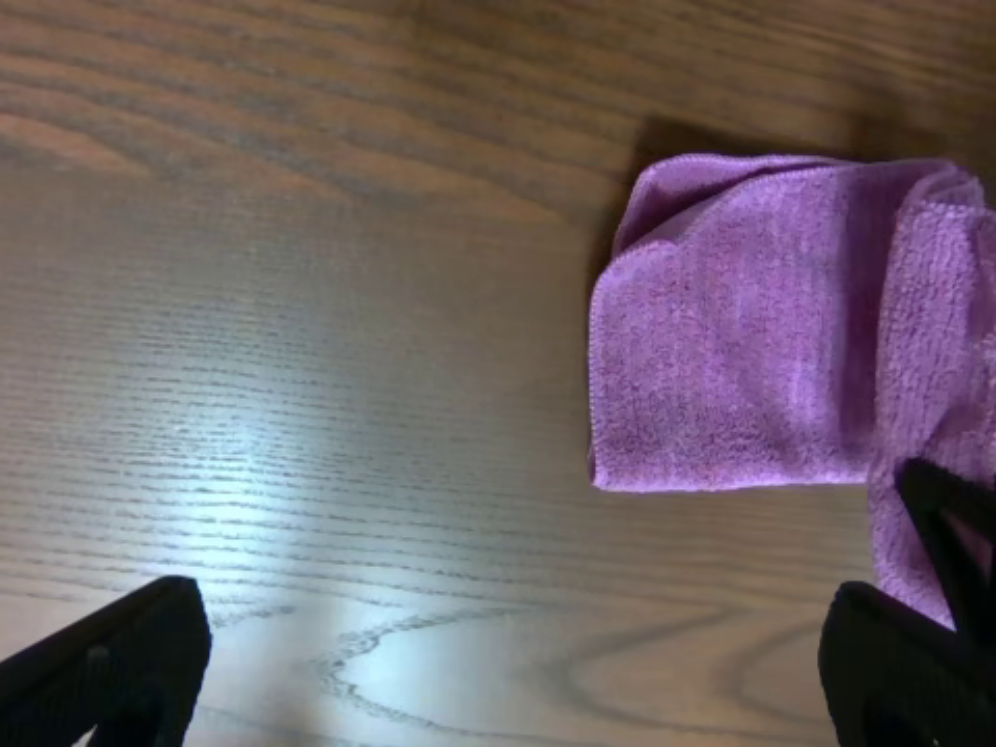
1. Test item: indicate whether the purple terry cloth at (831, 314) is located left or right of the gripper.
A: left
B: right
B: right
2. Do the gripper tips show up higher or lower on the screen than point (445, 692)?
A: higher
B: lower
A: higher
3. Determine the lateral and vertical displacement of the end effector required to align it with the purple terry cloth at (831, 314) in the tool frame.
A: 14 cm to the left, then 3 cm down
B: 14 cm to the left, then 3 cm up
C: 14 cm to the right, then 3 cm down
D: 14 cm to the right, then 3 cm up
C: 14 cm to the right, then 3 cm down
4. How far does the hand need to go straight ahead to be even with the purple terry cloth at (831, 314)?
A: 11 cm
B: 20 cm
B: 20 cm
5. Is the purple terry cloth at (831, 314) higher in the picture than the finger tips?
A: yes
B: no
A: yes
